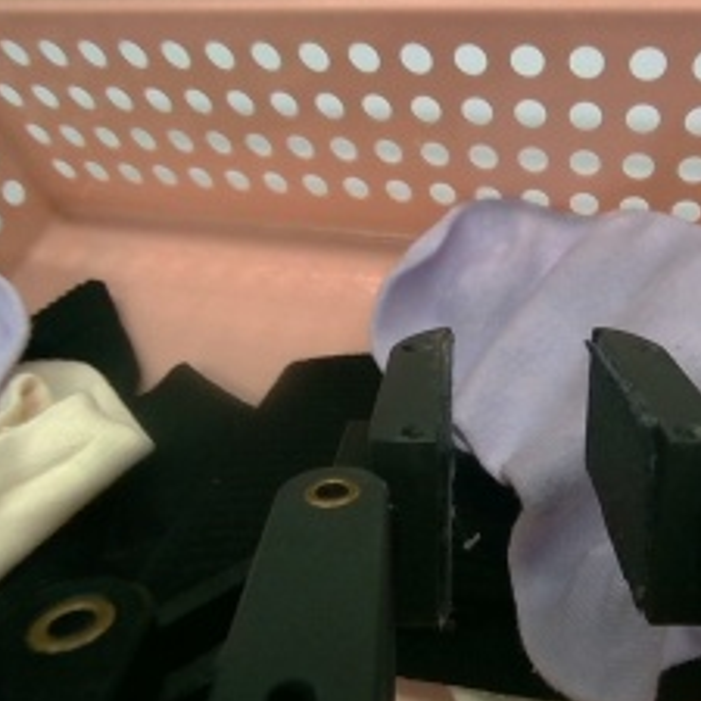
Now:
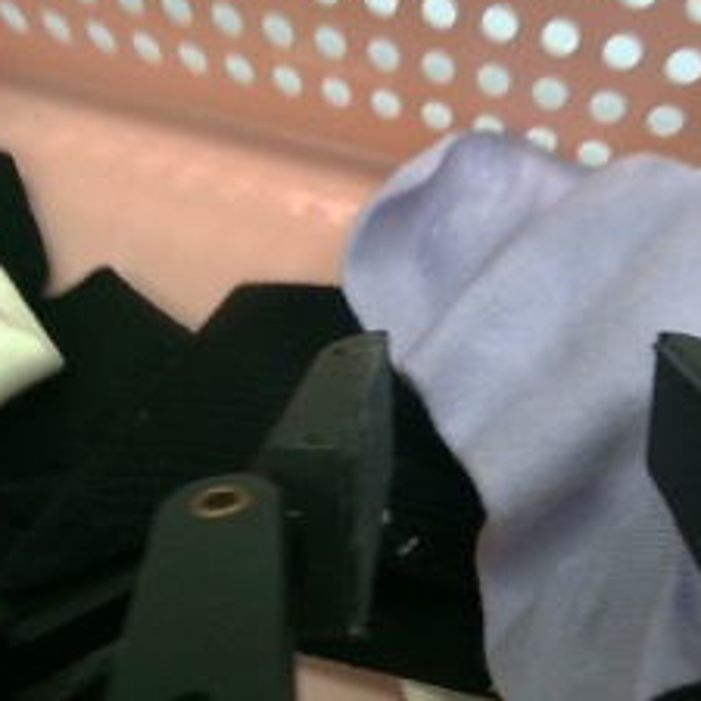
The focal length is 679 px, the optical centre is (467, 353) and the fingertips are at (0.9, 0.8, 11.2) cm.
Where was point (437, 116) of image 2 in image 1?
[443, 194]
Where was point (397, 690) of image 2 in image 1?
[448, 698]
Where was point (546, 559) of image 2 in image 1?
[578, 549]
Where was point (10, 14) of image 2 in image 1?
[95, 168]
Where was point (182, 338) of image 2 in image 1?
[245, 414]
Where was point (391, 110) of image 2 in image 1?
[403, 195]
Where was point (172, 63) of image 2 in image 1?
[222, 186]
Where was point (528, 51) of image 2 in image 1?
[506, 128]
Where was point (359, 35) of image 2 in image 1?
[366, 138]
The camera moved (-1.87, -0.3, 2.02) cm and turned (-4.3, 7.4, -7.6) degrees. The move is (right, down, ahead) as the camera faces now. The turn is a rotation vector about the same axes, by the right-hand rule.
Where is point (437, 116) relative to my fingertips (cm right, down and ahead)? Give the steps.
Same point in image 1: (443, 194)
Lens distortion: small
Without the rotation = (443, 194) rotated by (4.3, -7.4, 7.6) degrees = (379, 129)
Shift in x = 379 - 437 = -58 px
Pixels from centre = 379 - 467 = -88 px
Depth = (focal length * move right - pixels from centre * move ahead) / shift = (679 * (-1.87) - (-88) * 2.02) / (-58) = (-1269.73 - (-177.76)) / (-58) = -1091.97 / (-58) = 18.8 cm
Right of the camera = (x - centre x) * depth / focal length = (437 - 467) * 18.8 / 679 = -0.8 cm
Down from the camera = (y - centre y) * depth / focal length = (116 - 353) * 18.8 / 679 = -6.6 cm
Offset = (right, down, depth) - fingertips = (-0.8, -6.6, 18.8) - (0.9, 0.8, 11.2) = (-1.7, -7.4, 7.6) cm
Would the fingertips close on that exact spot? no
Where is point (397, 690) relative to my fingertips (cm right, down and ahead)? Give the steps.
Same point in image 1: (448, 698)
Lens distortion: small
Without the rotation = (448, 698) rotated by (4.3, -7.4, 7.6) degrees = (320, 630)
Shift in x = 320 - 397 = -77 px
Pixels from centre = 320 - 467 = -147 px
Depth = (focal length * move right - pixels from centre * move ahead) / shift = (679 * (-1.87) - (-147) * 2.02) / (-77) = (-1269.73 - (-296.94)) / (-77) = -972.79 / (-77) = 12.6 cm
Right of the camera = (x - centre x) * depth / focal length = (397 - 467) * 12.6 / 679 = -1.3 cm
Down from the camera = (y - centre y) * depth / focal length = (690 - 353) * 12.6 / 679 = 6.3 cm
Offset = (right, down, depth) - fingertips = (-1.3, 6.3, 12.6) - (0.9, 0.8, 11.2) = (-2.2, 5.5, 1.4) cm
Would the fingertips close on that exact spot? no
